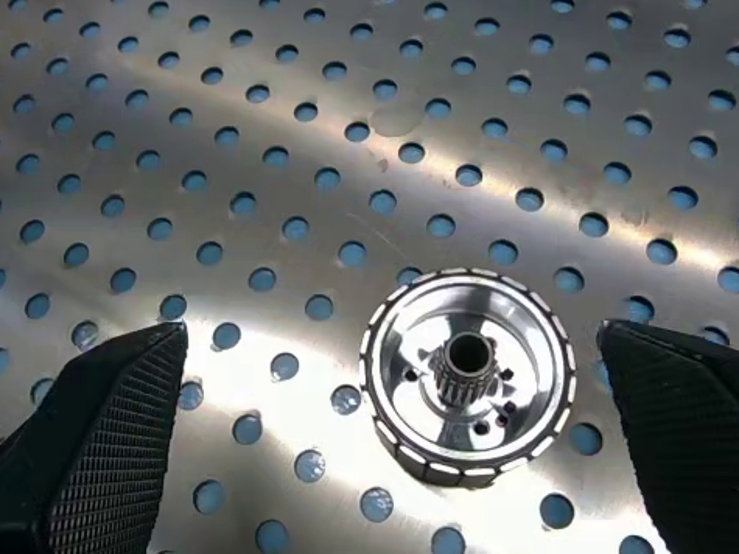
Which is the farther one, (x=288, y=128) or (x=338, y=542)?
(x=288, y=128)

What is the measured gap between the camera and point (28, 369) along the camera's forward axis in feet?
0.647

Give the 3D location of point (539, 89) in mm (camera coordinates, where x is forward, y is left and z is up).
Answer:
(237, -64, 71)

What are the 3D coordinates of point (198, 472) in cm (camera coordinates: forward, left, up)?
(18.4, 5.2, -6.0)

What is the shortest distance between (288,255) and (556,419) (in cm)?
9.9

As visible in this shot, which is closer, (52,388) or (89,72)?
(52,388)

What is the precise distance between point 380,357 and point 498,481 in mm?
49

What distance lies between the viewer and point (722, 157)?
0.224 meters

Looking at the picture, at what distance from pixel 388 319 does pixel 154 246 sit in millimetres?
88

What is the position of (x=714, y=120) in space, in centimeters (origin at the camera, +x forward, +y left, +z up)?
(23.0, -12.4, 5.7)

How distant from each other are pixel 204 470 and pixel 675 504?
13.8 cm

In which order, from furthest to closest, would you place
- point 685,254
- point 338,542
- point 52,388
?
1. point 685,254
2. point 338,542
3. point 52,388

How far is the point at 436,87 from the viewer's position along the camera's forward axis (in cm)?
23.8

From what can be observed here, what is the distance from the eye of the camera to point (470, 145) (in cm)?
22.8

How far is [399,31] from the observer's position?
24.9 centimetres

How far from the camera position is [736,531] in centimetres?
7.3

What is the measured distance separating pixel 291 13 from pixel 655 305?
0.179 metres

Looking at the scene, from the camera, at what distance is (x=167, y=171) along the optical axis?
0.225m

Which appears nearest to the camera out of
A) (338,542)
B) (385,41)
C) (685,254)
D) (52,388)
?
(52,388)

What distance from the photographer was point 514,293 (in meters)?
0.193

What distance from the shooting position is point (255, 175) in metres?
0.224

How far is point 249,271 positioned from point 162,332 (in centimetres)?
11.6

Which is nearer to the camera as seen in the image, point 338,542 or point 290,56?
point 338,542
